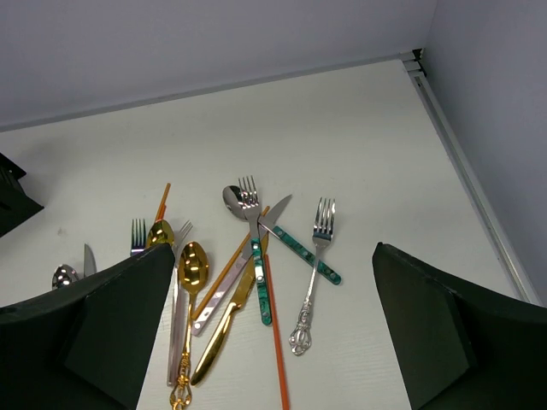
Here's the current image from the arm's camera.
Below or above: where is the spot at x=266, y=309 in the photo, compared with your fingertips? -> below
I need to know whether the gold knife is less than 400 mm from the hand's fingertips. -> yes
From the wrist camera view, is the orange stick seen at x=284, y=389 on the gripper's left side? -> no
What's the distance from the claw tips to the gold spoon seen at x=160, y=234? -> 352 mm
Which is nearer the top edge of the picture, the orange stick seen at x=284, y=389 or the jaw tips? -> the jaw tips
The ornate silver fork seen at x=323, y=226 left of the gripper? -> no
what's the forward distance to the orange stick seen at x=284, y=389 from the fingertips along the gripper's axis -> 7 mm
